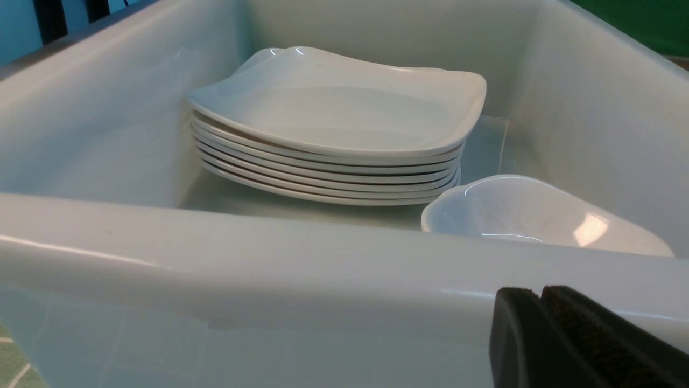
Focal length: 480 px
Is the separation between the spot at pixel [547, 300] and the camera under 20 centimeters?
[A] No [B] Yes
B

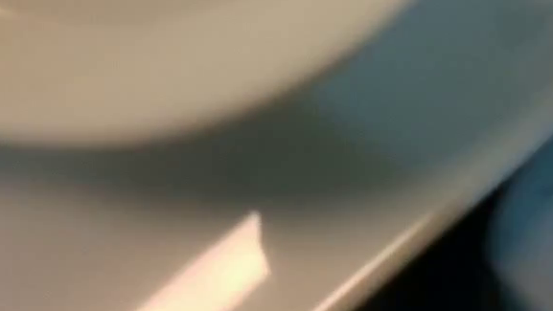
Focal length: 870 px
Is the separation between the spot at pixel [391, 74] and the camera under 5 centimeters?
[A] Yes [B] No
B

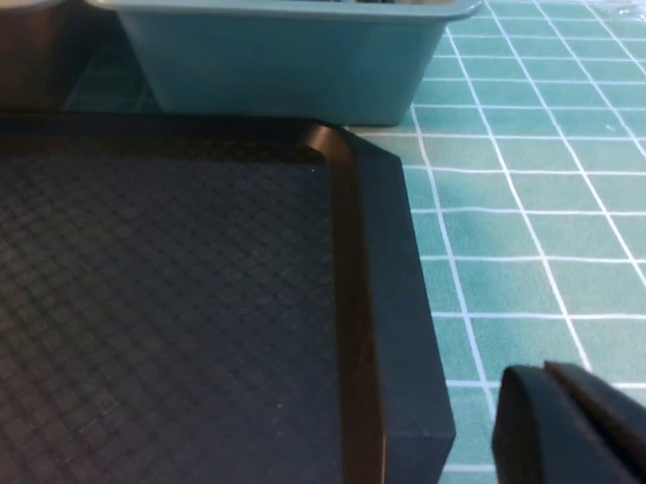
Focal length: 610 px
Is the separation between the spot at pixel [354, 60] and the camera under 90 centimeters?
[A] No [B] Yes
B

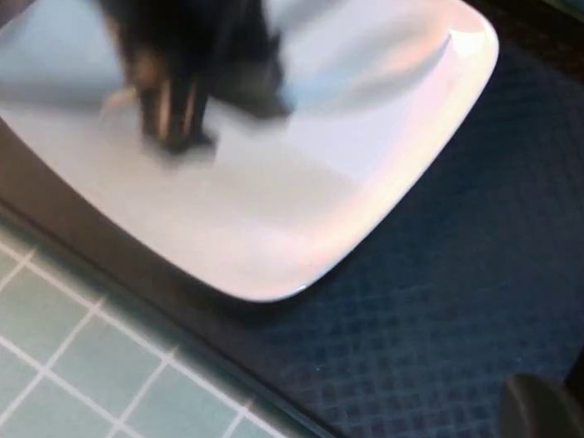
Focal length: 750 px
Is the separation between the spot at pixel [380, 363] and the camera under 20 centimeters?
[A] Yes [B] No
B

